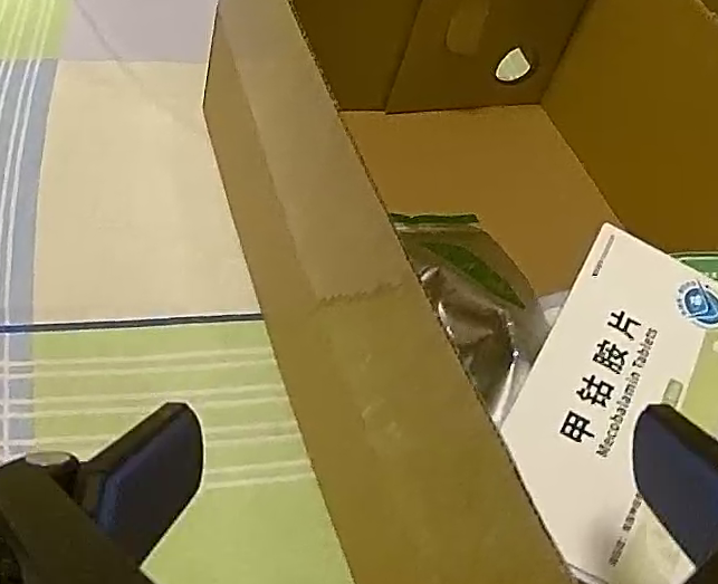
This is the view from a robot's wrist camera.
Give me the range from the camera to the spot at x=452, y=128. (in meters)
Approx. 0.462 m.
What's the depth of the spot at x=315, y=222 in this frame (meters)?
Approx. 0.268 m.
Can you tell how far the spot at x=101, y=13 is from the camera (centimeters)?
Approx. 45.6 cm.
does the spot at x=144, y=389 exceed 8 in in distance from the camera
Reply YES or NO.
YES.
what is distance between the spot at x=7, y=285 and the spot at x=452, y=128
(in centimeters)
Approx. 25.7 cm.
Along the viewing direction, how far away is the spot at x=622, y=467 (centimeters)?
Approx. 22.1 cm.
